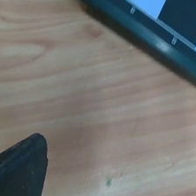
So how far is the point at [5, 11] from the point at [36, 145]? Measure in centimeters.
Best guess: 9.5 cm.
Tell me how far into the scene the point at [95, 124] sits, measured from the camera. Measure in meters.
Roughly 0.219 m.
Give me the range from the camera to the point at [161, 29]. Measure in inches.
Estimated at 8.6 in.
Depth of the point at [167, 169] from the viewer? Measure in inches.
I'd estimate 9.3 in.
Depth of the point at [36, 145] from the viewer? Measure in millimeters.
Approximately 136 mm.
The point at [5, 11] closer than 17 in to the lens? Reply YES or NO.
YES
